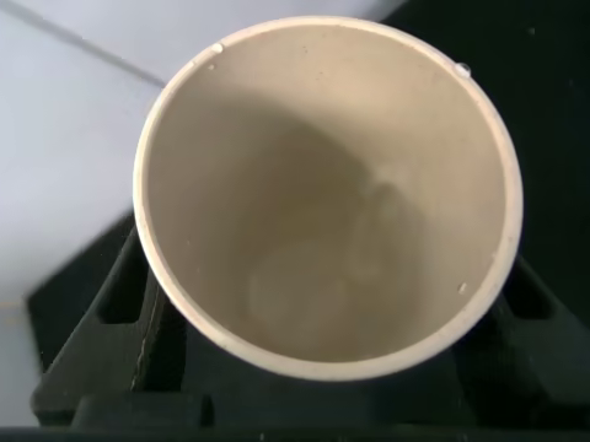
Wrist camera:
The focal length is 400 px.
What depth does the camera see pixel (x=64, y=294) at? ~48.0 cm
Which one is closer to the lens, pixel (x=69, y=260) or pixel (x=159, y=27), in this image? pixel (x=159, y=27)
Find the distance between pixel (x=101, y=74) and the camera. ~29.9 cm
Determine the distance from pixel (x=91, y=341) to pixel (x=558, y=344). ~8.7 cm
depth of pixel (x=558, y=344) ~7.6 cm
How far away does pixel (x=91, y=341) sit from the point where this was shot? ~7.3 cm
the depth at pixel (x=569, y=387)? ~6.9 cm
